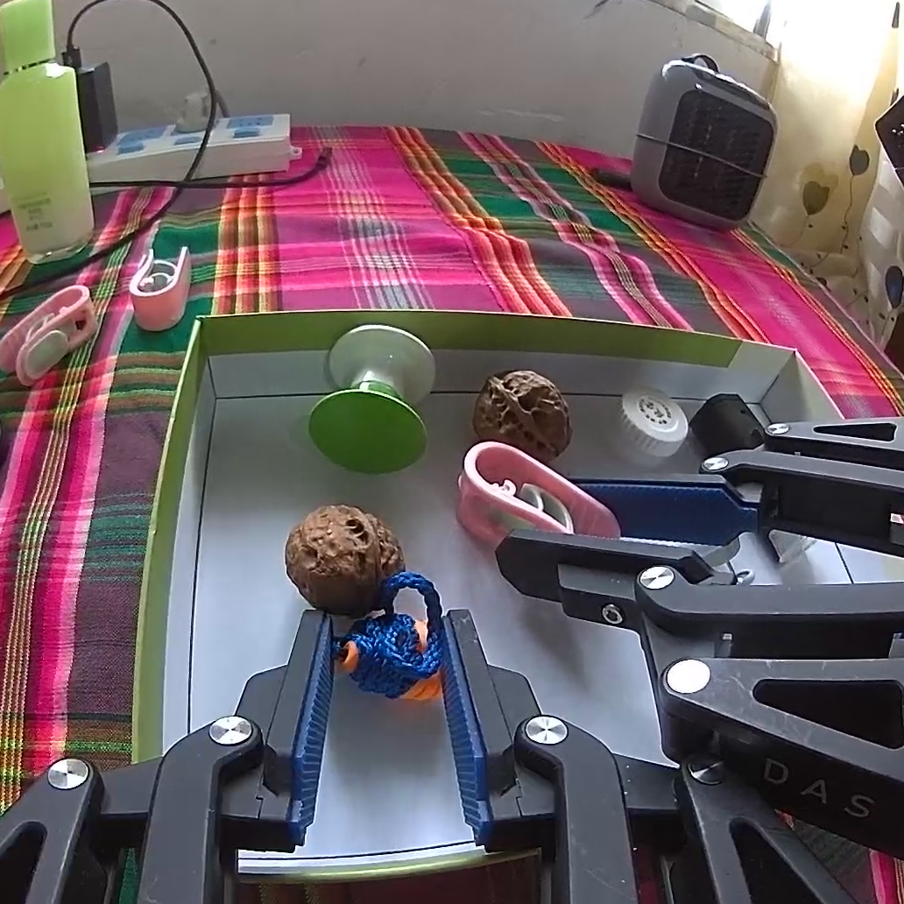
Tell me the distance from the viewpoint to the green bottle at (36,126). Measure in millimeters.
179 millimeters
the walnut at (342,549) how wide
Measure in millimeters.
24 millimeters
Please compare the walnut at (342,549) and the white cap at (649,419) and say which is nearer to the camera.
the walnut
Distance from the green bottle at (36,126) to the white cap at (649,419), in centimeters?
30.5 centimeters
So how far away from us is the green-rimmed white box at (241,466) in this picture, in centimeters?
16.2 centimeters
